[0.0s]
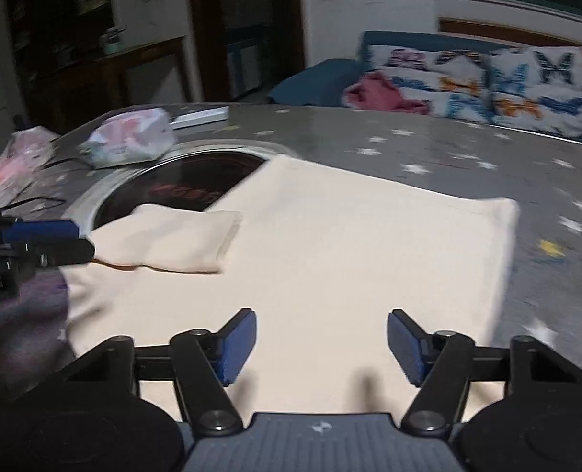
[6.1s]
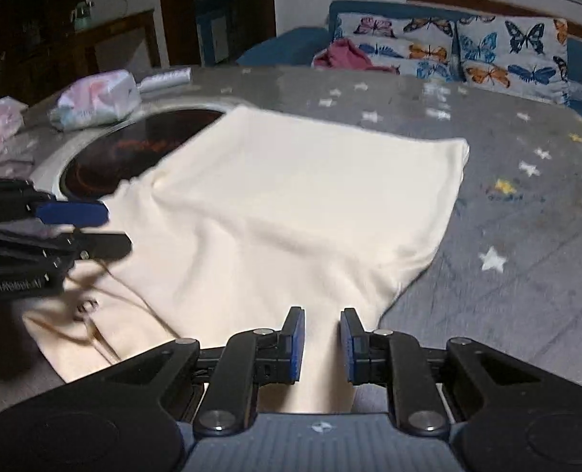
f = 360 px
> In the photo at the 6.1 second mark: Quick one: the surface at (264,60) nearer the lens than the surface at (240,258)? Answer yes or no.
no
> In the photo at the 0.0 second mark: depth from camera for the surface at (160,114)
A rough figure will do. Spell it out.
twenty inches
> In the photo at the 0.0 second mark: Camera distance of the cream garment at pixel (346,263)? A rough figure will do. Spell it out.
eleven inches
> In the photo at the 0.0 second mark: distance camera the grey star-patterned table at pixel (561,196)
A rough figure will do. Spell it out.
twelve inches
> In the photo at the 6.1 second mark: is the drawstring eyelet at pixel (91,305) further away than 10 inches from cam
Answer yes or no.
no
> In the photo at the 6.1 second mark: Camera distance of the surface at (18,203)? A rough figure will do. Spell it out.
seven inches
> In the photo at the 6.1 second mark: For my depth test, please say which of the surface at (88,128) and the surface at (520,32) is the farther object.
the surface at (520,32)
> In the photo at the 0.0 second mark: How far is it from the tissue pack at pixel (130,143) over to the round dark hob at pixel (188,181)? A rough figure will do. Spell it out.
five inches
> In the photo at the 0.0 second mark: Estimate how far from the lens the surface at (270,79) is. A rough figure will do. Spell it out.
one hundred forty-seven inches
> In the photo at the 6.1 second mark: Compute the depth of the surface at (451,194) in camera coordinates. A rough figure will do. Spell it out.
ten inches
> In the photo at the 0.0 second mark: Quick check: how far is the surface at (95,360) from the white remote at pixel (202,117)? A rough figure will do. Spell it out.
twenty-three inches
